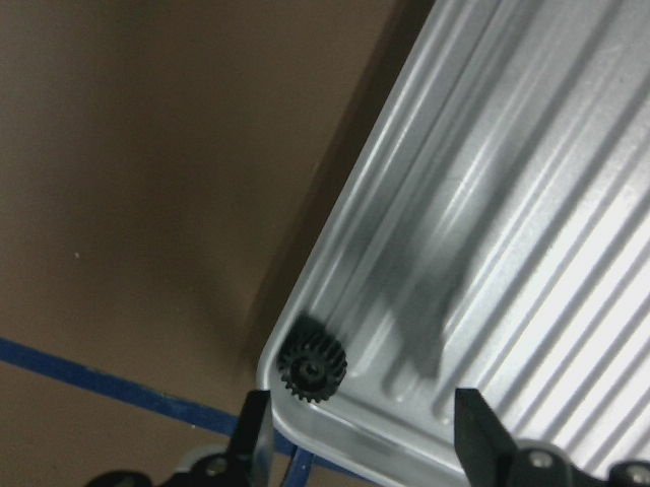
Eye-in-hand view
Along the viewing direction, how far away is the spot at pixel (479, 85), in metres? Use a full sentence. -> The distance between the lens and the spot at pixel (479, 85) is 0.140 m.
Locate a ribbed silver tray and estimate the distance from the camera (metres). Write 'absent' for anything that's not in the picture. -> (509, 233), 0.151 m
